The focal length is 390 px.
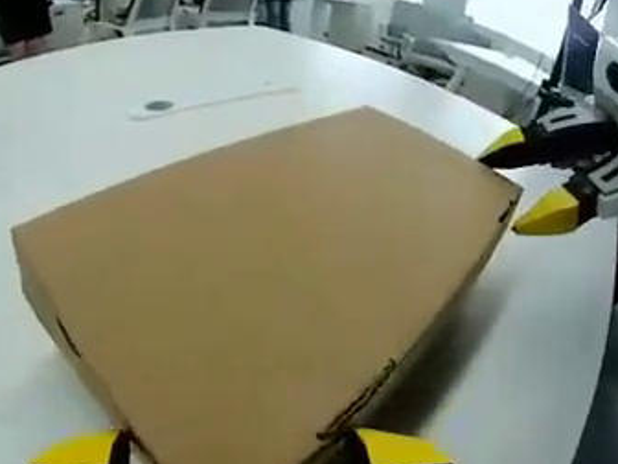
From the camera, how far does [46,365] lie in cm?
18.1

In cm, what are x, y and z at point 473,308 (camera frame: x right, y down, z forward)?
(13.5, 5.8, 29.2)

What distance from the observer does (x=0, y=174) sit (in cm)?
32.1

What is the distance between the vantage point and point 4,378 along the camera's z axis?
0.540 feet

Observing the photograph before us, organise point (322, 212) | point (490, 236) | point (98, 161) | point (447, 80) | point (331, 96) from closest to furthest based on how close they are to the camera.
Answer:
point (322, 212) < point (490, 236) < point (98, 161) < point (331, 96) < point (447, 80)

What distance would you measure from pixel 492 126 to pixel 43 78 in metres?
0.90

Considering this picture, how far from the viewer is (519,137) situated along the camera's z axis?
27.0cm

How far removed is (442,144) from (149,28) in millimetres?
2720

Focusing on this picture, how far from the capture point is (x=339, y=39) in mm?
4524

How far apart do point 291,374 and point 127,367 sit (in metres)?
0.05

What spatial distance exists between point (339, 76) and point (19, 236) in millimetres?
731

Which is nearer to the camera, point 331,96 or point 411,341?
point 411,341

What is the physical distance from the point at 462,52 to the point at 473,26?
252.9 cm

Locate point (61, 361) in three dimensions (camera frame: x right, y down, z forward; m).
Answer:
(-0.144, 0.076, 0.186)

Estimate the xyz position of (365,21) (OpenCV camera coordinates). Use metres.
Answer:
(0.799, -2.647, 4.384)

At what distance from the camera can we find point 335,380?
115 millimetres

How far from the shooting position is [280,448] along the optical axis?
0.09 metres

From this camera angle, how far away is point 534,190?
0.51 meters

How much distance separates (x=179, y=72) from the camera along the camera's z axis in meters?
0.64

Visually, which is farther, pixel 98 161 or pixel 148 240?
pixel 98 161

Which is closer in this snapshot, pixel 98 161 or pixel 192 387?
pixel 192 387

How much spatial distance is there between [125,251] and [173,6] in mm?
2892

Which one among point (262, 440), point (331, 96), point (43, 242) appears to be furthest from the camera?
point (331, 96)
